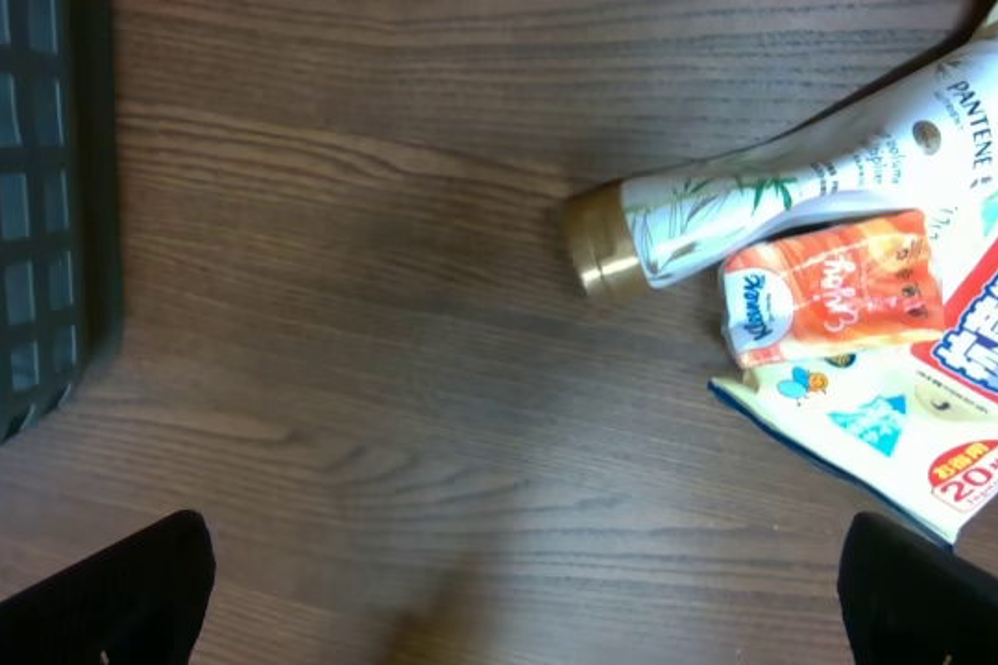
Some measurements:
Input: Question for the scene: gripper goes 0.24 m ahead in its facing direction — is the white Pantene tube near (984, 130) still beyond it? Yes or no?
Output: no
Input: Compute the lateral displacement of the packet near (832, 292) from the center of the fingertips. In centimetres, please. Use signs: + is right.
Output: 12.4
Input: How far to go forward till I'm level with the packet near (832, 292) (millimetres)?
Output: 146
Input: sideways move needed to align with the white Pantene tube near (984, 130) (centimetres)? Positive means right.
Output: 15.7
